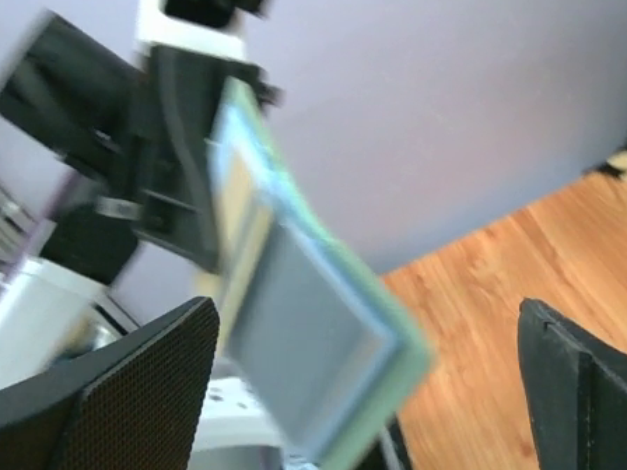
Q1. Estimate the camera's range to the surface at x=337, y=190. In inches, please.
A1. 32.6 in

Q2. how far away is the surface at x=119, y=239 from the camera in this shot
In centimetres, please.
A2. 43.4 cm

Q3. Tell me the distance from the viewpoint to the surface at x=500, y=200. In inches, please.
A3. 34.2 in

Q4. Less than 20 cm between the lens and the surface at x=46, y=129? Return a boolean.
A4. False

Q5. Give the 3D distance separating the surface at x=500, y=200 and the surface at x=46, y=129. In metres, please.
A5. 0.656 m

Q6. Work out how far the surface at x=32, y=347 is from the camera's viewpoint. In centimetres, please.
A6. 47.2 cm

